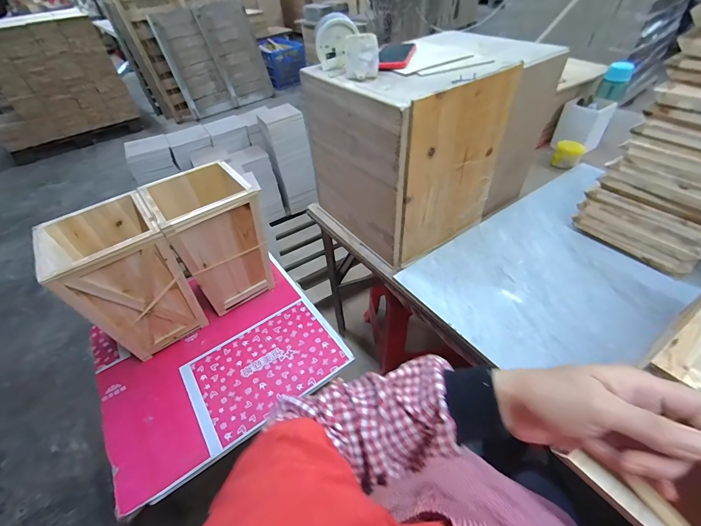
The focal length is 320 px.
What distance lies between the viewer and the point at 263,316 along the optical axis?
102.6cm

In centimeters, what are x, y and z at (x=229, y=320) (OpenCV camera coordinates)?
(-38.8, 18.3, 102.8)

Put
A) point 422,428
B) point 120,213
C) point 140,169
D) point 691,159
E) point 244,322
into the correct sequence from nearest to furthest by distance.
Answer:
1. point 422,428
2. point 691,159
3. point 120,213
4. point 244,322
5. point 140,169

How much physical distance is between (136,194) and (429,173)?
772 millimetres

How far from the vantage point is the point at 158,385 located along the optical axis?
88.1cm

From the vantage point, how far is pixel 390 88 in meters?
0.589

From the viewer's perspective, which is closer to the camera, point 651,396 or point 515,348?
point 651,396

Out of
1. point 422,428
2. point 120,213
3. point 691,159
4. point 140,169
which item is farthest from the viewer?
point 140,169

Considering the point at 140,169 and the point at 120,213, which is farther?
the point at 140,169

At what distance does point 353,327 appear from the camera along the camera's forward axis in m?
1.524

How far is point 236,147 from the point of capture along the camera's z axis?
1.708m

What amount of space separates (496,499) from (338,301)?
81.6 centimetres

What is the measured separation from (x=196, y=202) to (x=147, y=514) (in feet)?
3.494

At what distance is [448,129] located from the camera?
596mm

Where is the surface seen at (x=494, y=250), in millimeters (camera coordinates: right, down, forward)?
(345, -31, 776)

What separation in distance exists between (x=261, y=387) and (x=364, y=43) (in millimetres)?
824

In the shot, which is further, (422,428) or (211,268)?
(211,268)

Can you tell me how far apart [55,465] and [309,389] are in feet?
3.577

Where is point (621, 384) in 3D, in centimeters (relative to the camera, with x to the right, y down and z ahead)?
(19.2, 8.6, 23.0)

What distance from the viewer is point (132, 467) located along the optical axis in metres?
0.745

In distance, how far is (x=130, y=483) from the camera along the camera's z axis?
71.9 centimetres

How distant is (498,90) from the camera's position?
62.1 cm

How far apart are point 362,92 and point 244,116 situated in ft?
4.583
